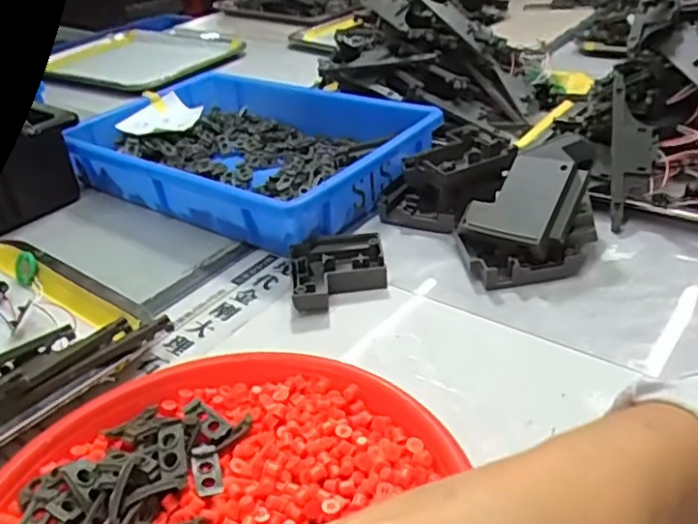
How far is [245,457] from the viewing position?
344mm

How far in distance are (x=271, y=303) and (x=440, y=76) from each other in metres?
0.35

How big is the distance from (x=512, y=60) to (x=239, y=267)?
1.512 feet

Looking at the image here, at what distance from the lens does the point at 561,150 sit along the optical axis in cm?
54.4

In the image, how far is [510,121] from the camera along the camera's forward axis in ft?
2.33

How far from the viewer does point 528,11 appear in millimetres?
1255

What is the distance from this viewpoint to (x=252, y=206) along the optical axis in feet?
1.75

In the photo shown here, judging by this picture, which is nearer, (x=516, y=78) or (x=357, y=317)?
(x=357, y=317)

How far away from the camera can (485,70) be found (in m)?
0.75

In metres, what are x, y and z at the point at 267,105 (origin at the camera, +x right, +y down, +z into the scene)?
(-0.106, -0.202, 0.828)

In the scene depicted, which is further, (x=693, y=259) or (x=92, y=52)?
(x=92, y=52)

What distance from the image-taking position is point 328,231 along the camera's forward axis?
56.2cm

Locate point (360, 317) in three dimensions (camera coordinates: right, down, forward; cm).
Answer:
(0.8, 4.2, 48.2)

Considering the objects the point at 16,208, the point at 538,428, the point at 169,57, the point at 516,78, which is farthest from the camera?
the point at 169,57

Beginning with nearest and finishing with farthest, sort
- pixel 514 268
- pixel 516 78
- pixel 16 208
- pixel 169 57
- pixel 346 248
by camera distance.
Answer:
1. pixel 514 268
2. pixel 346 248
3. pixel 16 208
4. pixel 516 78
5. pixel 169 57

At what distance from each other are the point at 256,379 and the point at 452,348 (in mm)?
136

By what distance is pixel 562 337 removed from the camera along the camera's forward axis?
0.44 meters

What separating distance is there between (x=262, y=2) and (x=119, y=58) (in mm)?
322

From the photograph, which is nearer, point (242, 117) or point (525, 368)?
point (525, 368)

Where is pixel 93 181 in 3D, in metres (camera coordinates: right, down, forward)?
(-0.281, -0.089, 0.702)

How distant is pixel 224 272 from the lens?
0.55 meters

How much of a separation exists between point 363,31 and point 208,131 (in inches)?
8.86

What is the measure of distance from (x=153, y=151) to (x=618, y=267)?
19.89 inches
